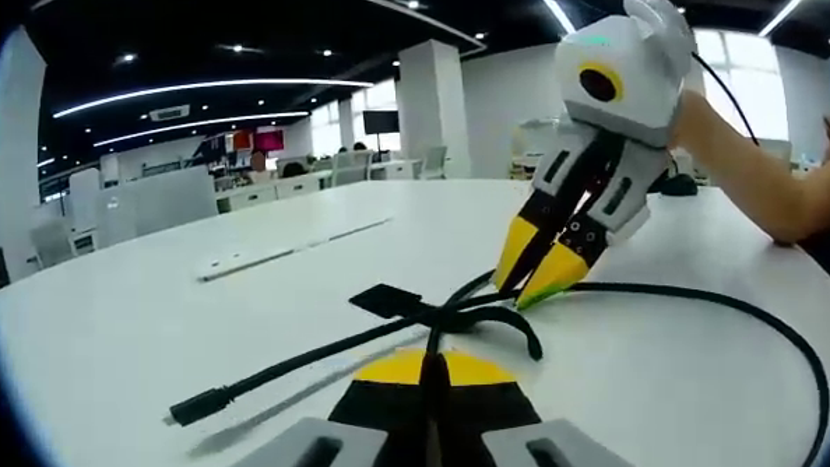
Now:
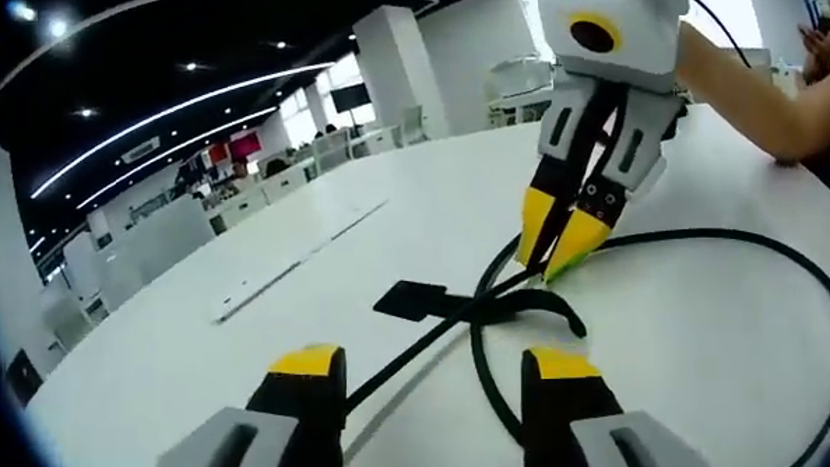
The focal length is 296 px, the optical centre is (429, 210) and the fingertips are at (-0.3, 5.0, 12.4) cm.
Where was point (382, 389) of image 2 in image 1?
[326, 361]
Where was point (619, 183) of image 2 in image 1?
[602, 224]
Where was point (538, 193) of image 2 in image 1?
[523, 223]
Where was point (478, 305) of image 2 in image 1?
[440, 313]
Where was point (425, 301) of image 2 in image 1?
[398, 303]
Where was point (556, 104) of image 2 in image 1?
[557, 146]
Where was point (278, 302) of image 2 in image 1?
[264, 278]
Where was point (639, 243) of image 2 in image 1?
[617, 292]
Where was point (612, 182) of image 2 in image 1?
[596, 222]
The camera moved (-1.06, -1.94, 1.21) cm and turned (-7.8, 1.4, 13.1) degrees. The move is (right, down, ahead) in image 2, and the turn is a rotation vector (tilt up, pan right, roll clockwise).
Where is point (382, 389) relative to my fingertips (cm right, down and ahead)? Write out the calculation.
Same point in image 1: (326, 361)
Lens distortion: significant, but it mostly cancels in the depth
With the camera's turn undone = (326, 361) rotated by (7.8, -1.4, -13.1) degrees = (355, 333)
Shift in y = 333 − 389 = -56 px
Pixels from centre = 333 − 210 = 123 px
Depth = (focal length × move down − pixels from centre × move ahead) / shift = (296 × (-1.94) − 123 × 1.21) / (-56) = (-574.24 − 148.83) / (-56) = -723.07 / (-56) = 12.9 cm
Right of the camera ≈ -2.4 cm
Down from the camera ≈ 9.1 cm
Offset = (right, down, depth) − fingertips = (-2.4, 9.1, 12.9) − (-0.3, 5.0, 12.4) = (-2.1, 4.1, 0.5) cm
Between the fingers? no
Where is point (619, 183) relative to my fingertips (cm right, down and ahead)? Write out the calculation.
Same point in image 1: (602, 224)
Lens distortion: significant, but it mostly cancels in the depth
With the camera's turn undone = (602, 224) rotated by (7.8, -1.4, -13.1) degrees = (589, 145)
Shift in y = 145 − 183 = -38 px
Pixels from centre = 145 − 210 = -65 px
Depth = (focal length × move down − pixels from centre × move ahead) / shift = (296 × (-1.94) − (-65) × 1.21) / (-38) = (-574.24 − (-78.65)) / (-38) = -495.59 / (-38) = 13.0 cm
Right of the camera ≈ 9.9 cm
Down from the camera ≈ -1.4 cm
Offset = (right, down, depth) − fingertips = (9.9, -1.4, 13.0) − (-0.3, 5.0, 12.4) = (10.2, -6.4, 0.6) cm
Between the fingers? no
